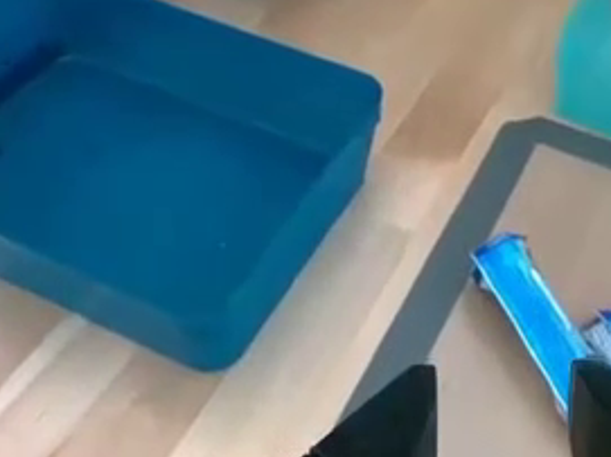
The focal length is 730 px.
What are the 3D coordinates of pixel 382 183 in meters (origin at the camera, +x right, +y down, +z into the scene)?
(0.049, -0.028, 0.461)

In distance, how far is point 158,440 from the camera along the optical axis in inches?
14.12

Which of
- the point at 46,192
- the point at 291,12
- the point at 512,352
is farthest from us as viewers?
the point at 291,12

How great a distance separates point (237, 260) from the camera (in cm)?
42.5

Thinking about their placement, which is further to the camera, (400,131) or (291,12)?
(291,12)

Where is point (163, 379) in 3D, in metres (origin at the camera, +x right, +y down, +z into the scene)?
(-0.070, 0.077, 0.379)

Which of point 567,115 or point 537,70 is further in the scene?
point 537,70

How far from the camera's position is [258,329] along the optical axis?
0.39 metres

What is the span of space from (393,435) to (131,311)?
0.945 ft

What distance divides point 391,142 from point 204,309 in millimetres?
170

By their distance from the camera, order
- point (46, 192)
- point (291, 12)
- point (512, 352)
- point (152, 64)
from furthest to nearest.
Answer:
point (291, 12) > point (152, 64) > point (46, 192) > point (512, 352)

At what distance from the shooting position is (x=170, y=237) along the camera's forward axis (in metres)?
0.44

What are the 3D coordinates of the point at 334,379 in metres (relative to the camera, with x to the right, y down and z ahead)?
(0.016, 0.078, 0.374)

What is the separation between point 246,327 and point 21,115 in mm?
235

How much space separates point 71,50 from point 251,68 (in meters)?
0.15

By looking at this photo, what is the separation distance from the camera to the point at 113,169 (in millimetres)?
472

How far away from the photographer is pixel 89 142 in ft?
1.60

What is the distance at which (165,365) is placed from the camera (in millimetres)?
384

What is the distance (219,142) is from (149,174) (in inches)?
1.92

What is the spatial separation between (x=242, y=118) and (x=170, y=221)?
0.305ft

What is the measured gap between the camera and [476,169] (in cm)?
46.6

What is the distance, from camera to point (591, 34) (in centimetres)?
52.3

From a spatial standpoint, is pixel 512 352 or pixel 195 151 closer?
pixel 512 352
